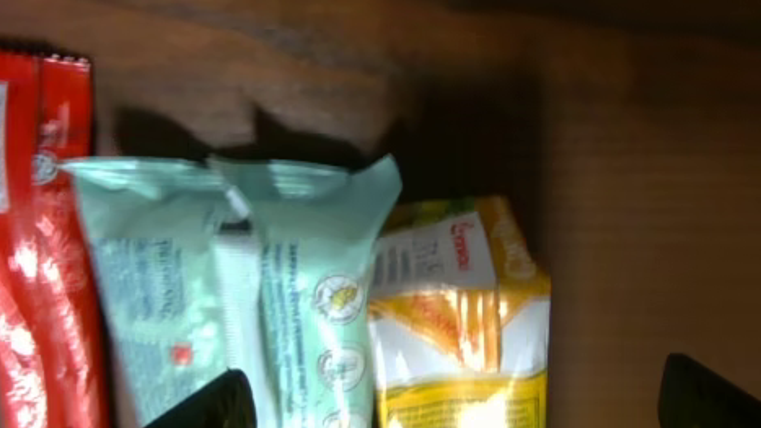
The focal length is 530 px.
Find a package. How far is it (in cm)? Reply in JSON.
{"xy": [460, 285], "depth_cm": 10.5}
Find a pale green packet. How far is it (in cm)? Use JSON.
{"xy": [320, 209], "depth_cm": 13.2}
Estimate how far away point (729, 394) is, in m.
0.076
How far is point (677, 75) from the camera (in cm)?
14.6
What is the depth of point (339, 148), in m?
0.147
